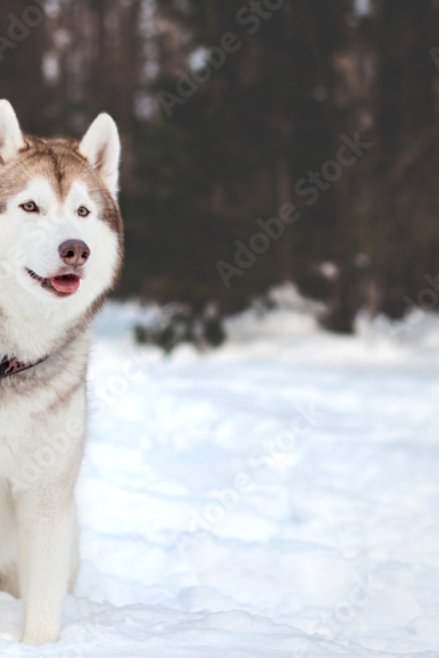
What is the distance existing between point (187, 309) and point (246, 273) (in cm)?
74

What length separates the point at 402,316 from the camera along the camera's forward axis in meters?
10.7

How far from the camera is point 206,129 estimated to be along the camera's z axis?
372 inches

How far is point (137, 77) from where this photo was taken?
19.4 metres

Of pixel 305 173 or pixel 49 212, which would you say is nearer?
pixel 49 212

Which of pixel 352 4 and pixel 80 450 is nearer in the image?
pixel 80 450

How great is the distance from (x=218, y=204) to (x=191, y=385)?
8.17 feet

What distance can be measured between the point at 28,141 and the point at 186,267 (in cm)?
630

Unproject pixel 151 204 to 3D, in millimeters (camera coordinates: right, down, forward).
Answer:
(-711, -1305, 9534)

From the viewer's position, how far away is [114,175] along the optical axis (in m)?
3.23

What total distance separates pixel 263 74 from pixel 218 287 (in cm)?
240

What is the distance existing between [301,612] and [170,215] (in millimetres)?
5885

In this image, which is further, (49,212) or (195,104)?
(195,104)

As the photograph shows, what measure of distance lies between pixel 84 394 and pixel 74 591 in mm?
1077

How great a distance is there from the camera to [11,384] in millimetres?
2817

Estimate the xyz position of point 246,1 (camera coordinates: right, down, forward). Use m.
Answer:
(0.29, -3.48, 9.57)

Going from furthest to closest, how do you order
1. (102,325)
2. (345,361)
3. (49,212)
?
(102,325) → (345,361) → (49,212)

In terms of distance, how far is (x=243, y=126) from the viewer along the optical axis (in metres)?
9.81

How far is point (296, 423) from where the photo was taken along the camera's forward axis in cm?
660

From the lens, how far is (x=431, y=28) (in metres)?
9.91

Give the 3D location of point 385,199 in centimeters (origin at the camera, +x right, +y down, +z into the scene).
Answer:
(176, -138, 986)

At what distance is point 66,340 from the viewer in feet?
9.74

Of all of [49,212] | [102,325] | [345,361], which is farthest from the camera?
[102,325]
